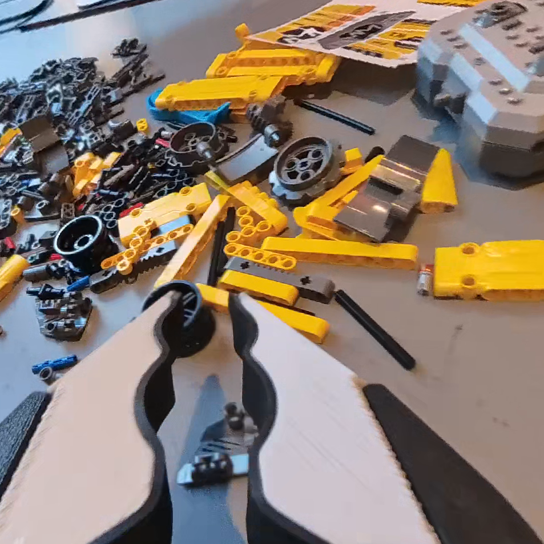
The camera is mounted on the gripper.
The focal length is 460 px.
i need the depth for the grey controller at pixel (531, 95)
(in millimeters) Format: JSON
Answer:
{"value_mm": 217}
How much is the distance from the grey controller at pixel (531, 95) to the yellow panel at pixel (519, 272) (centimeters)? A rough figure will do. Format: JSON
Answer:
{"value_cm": 8}
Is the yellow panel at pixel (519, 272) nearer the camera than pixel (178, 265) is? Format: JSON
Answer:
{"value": true}
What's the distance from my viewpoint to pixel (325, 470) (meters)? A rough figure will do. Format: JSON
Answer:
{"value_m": 0.07}
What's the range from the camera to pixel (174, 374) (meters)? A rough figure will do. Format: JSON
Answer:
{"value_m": 0.20}
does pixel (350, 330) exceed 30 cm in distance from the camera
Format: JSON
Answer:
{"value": false}
